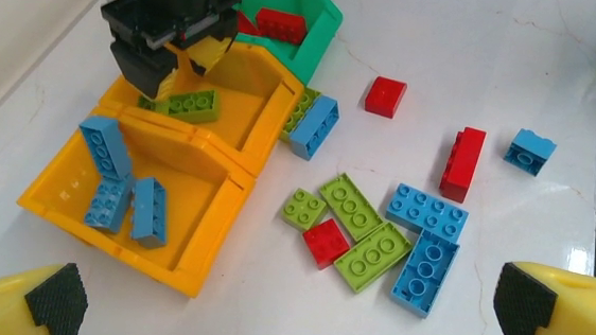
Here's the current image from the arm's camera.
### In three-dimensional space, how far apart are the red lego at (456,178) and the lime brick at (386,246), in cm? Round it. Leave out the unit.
9

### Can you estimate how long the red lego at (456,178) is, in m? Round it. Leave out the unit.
0.07

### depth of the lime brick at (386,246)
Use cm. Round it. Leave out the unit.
36

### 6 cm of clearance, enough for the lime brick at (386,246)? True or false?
True.

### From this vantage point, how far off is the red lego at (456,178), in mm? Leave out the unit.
367

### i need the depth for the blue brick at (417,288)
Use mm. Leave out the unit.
337

